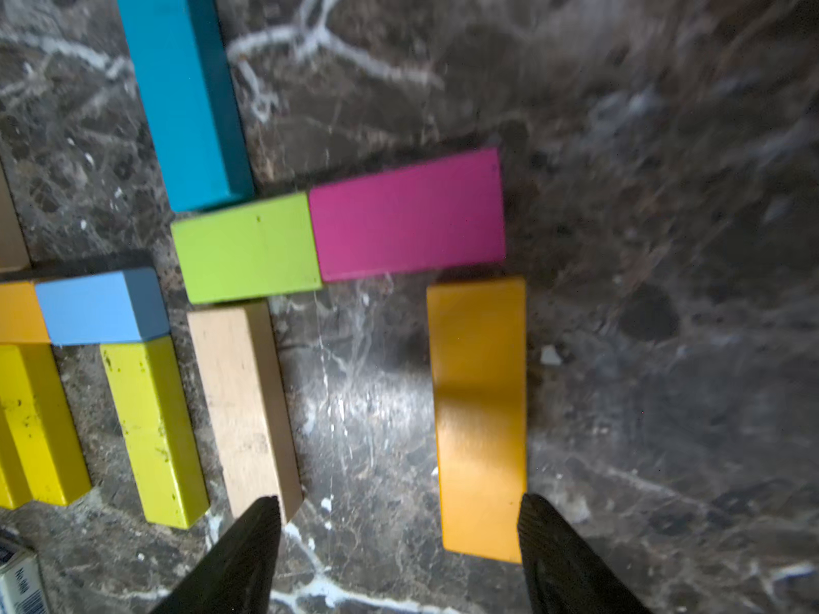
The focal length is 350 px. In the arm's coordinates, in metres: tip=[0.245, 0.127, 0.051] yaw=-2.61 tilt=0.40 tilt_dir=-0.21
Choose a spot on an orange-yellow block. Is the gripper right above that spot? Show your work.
Orange-yellow block: pixel (479, 415)
Spot straight below the gripper: (429, 432)
Offset right in the image ≈ 0.020 m
Offset up in the image ≈ 0.018 m
Image right, in the arm's axes = (cos(yaw), sin(yaw)) = (cos(-2.61), sin(-2.61)) = (-0.862, -0.507)
Image up, in the arm's axes = (-sin(yaw), cos(yaw)) = (0.507, -0.862)
Move = offset right × image right + offset up × image up = 0.020 × (-0.862, -0.507) + 0.018 × (0.507, -0.862) = (-0.008, -0.026) m
New position = tip + move = (0.245, 0.127) + (-0.008, -0.026) = (0.237, 0.101) m
Distance to move = √((-0.008)² + (-0.026)²) = 0.027 m
Lined up (within 0.02 m)? 0.027 ≥ 0.02, so no
